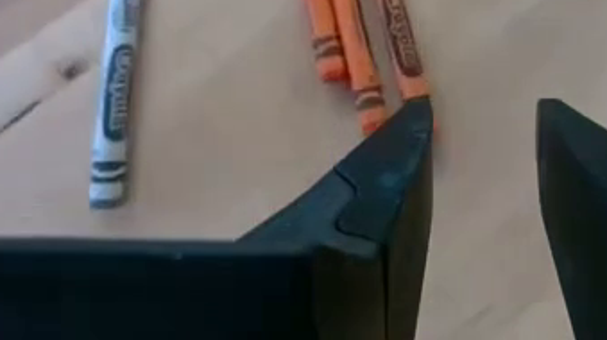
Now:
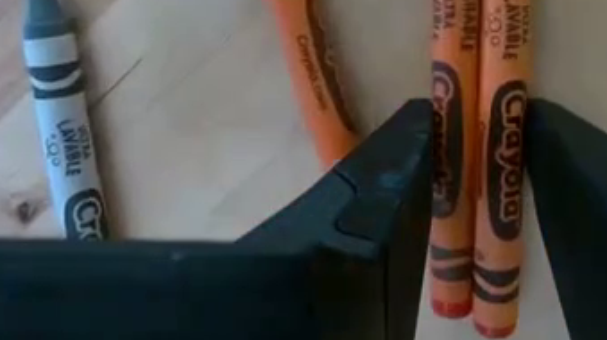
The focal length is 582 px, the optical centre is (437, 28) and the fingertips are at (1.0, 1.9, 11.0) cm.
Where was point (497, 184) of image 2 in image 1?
[397, 44]
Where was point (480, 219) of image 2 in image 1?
[389, 65]
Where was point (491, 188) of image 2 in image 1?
[394, 48]
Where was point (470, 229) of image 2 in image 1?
[380, 71]
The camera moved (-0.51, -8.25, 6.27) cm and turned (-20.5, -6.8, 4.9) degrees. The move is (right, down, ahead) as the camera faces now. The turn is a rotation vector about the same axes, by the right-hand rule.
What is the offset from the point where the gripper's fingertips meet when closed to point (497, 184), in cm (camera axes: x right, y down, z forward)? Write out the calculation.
Same point in image 1: (397, 44)
Lens distortion: small
With the camera's turn undone = (397, 44) rotated by (20.5, 6.8, -4.9) degrees = (459, -171)
Shift in y = -171 - 184 = -355 px
Pixels from centre = -171 - 28 = -199 px
Depth = (focal length * move down - pixels from centre * move ahead) / shift = (582 * (-8.25) - (-199) * 6.27) / (-355) = (-4801.5 - (-1247.73)) / (-355) = -3553.77 / (-355) = 10.0 cm
Right of the camera = (x - centre x) * depth / focal length = (497 - 437) * 10.0 / 582 = 1.0 cm
Down from the camera = (y - centre y) * depth / focal length = (184 - 28) * 10.0 / 582 = 2.7 cm
Offset = (right, down, depth) - fingertips = (1.0, 2.7, 10.0) - (1.0, 1.9, 11.0) = (0.0, 0.8, -1.0) cm
If I closed now, would that point be between the fingertips? yes
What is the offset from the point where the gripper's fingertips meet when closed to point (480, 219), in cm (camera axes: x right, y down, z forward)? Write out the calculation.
Same point in image 1: (389, 65)
Lens distortion: small
With the camera's turn undone = (389, 65) rotated by (20.5, 6.8, -4.9) degrees = (453, -147)
Shift in y = -147 - 219 = -366 px
Pixels from centre = -147 - 28 = -175 px
Depth = (focal length * move down - pixels from centre * move ahead) / shift = (582 * (-8.25) - (-175) * 6.27) / (-366) = (-4801.5 - (-1097.25)) / (-366) = -3704.25 / (-366) = 10.1 cm
Right of the camera = (x - centre x) * depth / focal length = (480 - 437) * 10.1 / 582 = 0.7 cm
Down from the camera = (y - centre y) * depth / focal length = (219 - 28) * 10.1 / 582 = 3.3 cm
Offset = (right, down, depth) - fingertips = (0.7, 3.3, 10.1) - (1.0, 1.9, 11.0) = (-0.3, 1.4, -0.9) cm
If I closed now, would that point be between the fingertips? maybe
